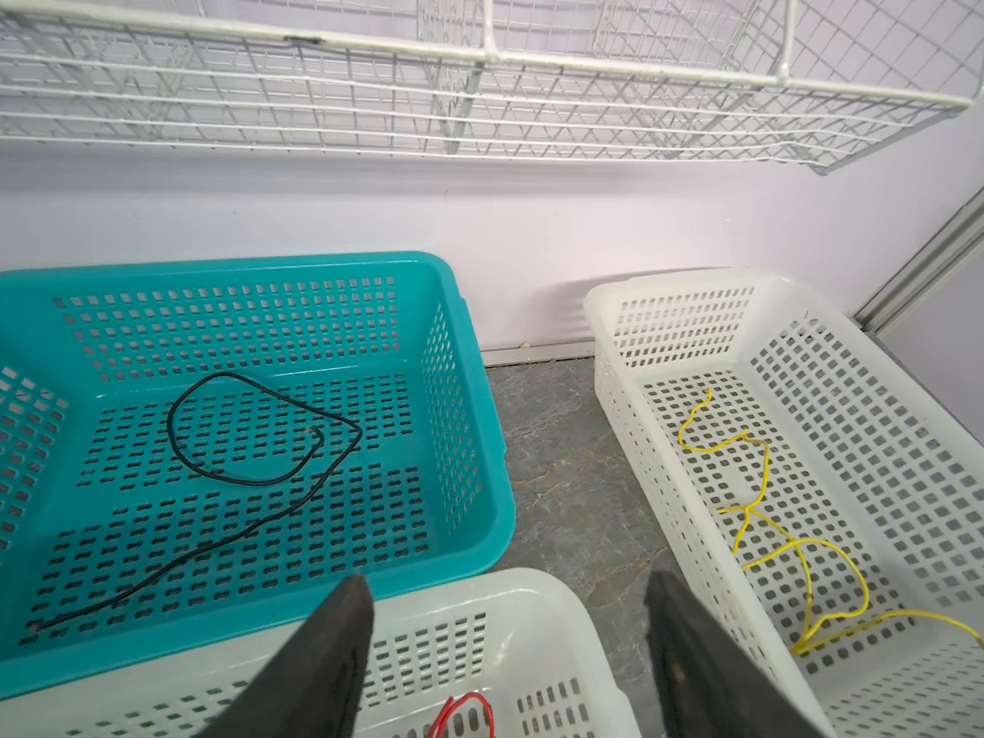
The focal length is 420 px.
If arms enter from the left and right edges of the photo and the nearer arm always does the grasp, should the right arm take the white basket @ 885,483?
yes
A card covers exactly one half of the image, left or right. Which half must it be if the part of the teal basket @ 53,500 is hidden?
left
